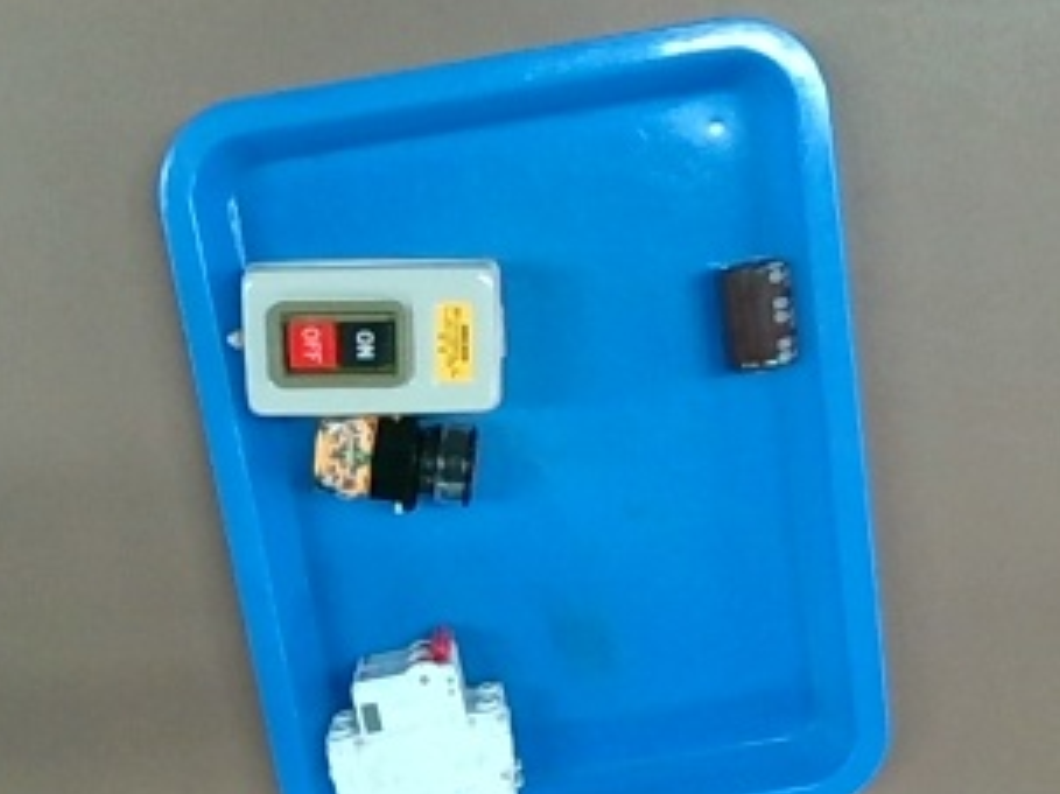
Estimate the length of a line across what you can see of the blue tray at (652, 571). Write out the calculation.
Real size ~ 26.4 cm
Edges: (220, 500), (860, 401)
Size in the image = sqrt((860 - 220)**2 + (500 - 401)**2) = 648 px
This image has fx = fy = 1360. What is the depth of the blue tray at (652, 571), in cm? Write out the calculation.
Depth = focal length * real size / size in the image = 1360 * 26.4 / 648 = 55.4 cm
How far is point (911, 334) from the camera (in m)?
0.57
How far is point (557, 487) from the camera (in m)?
0.59
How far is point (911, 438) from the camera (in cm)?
58.4
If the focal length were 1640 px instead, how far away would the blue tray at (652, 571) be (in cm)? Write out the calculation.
Depth = focal length * real size / size in the image = 1640 * 26.4 / 648 = 66.8 cm
